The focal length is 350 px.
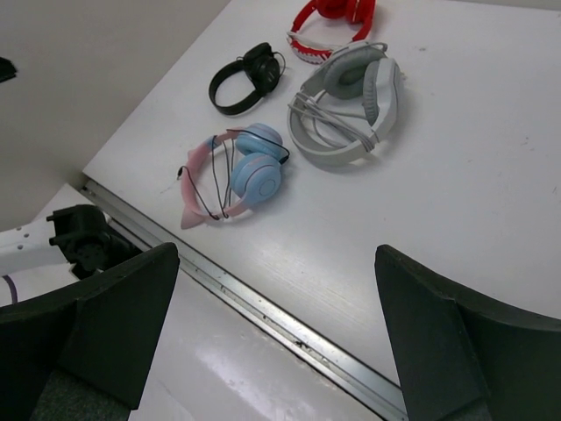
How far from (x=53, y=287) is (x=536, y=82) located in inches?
37.06

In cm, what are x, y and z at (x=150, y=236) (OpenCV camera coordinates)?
(-26.3, 5.4, 65.5)

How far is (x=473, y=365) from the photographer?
0.07 meters

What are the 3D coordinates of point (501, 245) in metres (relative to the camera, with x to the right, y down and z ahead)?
(0.290, 0.050, 0.463)

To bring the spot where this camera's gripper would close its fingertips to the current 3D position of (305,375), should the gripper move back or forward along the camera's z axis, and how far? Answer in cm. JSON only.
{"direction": "forward", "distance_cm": 30.7}

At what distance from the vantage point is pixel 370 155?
0.59 meters

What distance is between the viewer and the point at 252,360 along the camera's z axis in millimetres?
487

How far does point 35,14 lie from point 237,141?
43.5cm

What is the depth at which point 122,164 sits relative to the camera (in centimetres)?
76.9

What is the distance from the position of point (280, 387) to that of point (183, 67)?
762mm

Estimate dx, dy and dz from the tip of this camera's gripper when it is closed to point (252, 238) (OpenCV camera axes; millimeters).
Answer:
(-55, 32, 435)

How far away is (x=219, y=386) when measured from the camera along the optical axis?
483mm

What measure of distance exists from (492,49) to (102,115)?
0.82 m

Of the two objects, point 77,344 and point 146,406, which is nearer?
point 77,344

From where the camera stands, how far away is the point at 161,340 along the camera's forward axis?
54.2cm

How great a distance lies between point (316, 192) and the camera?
58.7 centimetres

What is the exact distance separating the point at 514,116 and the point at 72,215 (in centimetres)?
70.7

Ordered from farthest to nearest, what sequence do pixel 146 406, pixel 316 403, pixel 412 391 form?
pixel 146 406
pixel 316 403
pixel 412 391

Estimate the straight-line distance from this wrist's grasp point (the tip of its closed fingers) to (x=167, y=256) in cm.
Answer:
4.4

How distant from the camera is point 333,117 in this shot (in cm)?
58.0

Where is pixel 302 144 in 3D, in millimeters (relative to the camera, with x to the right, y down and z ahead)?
(25, -109, 590)

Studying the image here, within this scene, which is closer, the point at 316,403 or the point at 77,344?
the point at 77,344

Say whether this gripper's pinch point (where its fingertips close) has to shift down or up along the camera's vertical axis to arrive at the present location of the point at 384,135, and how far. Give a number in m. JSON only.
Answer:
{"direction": "up", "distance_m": 0.135}

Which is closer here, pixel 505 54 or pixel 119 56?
pixel 505 54

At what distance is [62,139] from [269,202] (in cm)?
49.2

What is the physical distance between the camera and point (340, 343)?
18.43 inches

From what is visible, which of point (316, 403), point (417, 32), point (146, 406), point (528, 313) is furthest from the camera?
point (417, 32)
